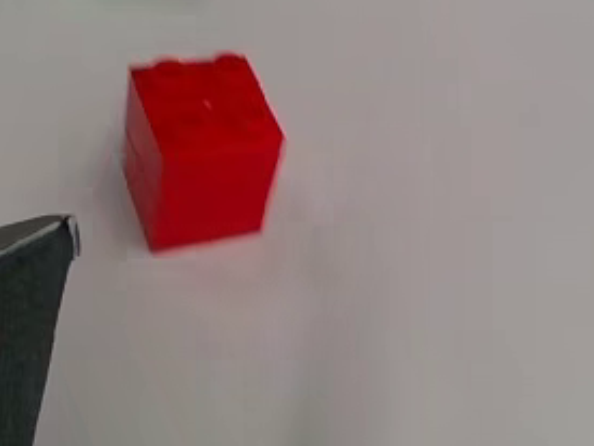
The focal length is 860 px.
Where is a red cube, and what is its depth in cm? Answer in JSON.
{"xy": [201, 156], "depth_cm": 19.8}
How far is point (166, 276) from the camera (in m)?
0.214
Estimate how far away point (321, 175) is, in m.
0.247
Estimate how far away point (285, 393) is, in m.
0.199
